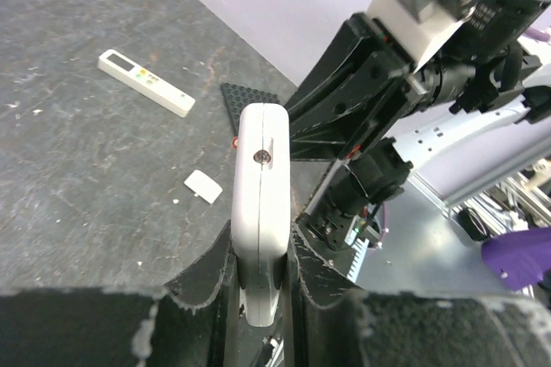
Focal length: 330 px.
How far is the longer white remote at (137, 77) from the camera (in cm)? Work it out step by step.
Real span ≈ 15.2 cm
Opposite edges: (100, 55), (190, 109)
Apparent span = sqrt((190 - 100)^2 + (109 - 55)^2) = 105 px
Distance from the camera = focal length * real span / apparent span = 330 * 15.2 / 105 = 47.8 cm
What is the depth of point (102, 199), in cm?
39.0
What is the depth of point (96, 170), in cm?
40.7
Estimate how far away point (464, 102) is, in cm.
31.4
